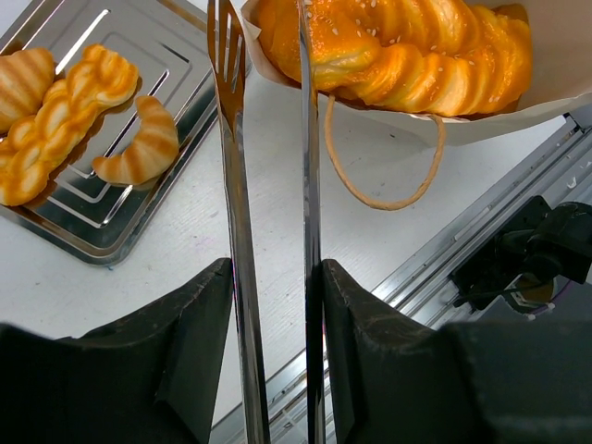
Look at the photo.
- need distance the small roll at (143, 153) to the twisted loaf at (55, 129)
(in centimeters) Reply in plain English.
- The small roll at (143, 153) and the twisted loaf at (55, 129) sit about 10.5 cm from each other.
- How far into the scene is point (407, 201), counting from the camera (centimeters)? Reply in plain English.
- Relative to the camera, point (407, 201) sits at a depth of 51.3 cm.
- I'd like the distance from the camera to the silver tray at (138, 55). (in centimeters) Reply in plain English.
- Along the camera's viewing axis, the silver tray at (138, 55) is 46.4 cm out.
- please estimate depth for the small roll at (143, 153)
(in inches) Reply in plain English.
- From where the picture was taken, the small roll at (143, 153) is about 16.4 in away.
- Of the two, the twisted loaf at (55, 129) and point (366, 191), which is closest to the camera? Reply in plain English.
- The nearer to the camera, of the twisted loaf at (55, 129) and point (366, 191), is the twisted loaf at (55, 129).
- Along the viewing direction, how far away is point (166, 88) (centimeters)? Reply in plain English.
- The camera sees point (166, 88) at a depth of 46.8 cm.
